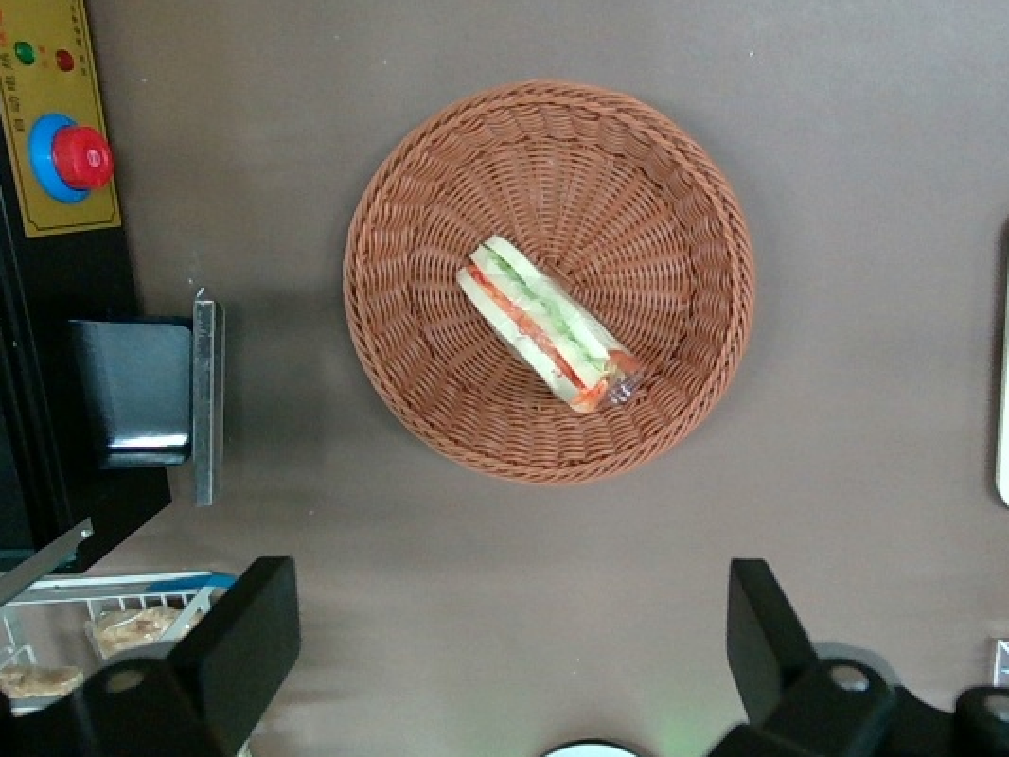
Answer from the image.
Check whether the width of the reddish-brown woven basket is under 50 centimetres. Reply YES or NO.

YES

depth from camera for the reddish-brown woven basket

Approx. 54.0 centimetres

